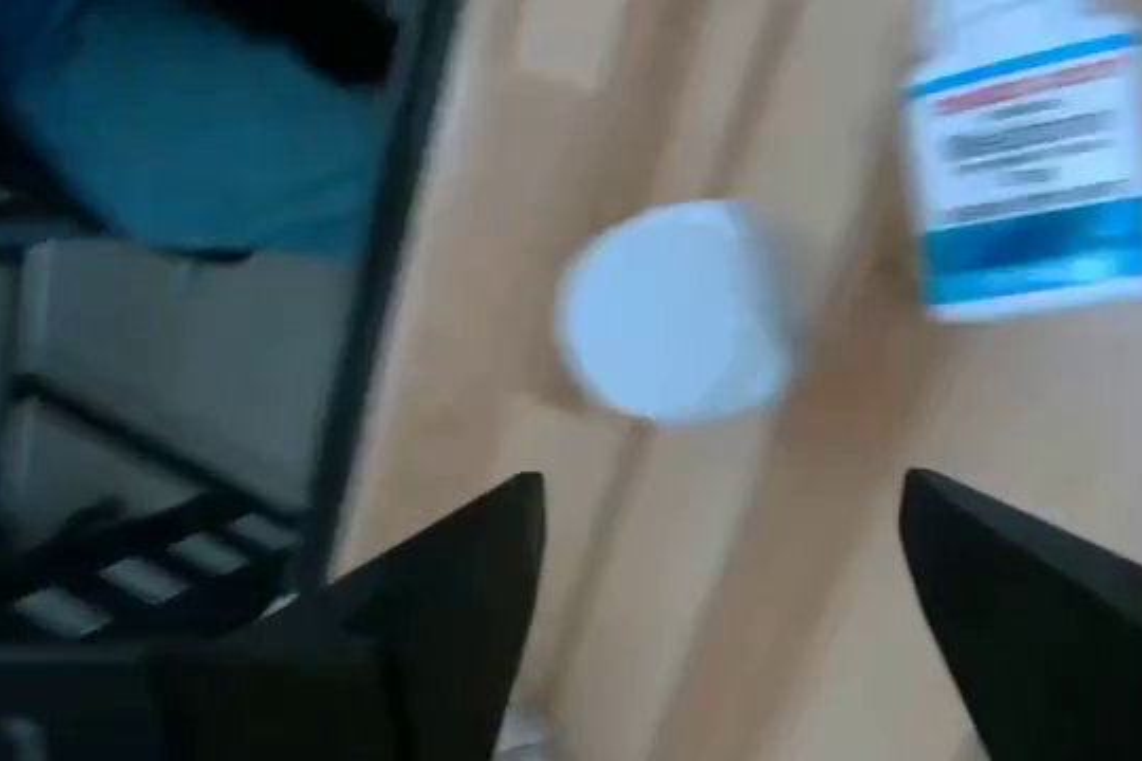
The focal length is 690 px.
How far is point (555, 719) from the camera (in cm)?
24.8
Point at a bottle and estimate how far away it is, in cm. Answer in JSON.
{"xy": [1028, 115], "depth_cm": 14.7}
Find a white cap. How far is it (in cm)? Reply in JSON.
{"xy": [671, 337], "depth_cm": 13.1}
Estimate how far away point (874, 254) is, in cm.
19.7
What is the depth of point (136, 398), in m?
1.293
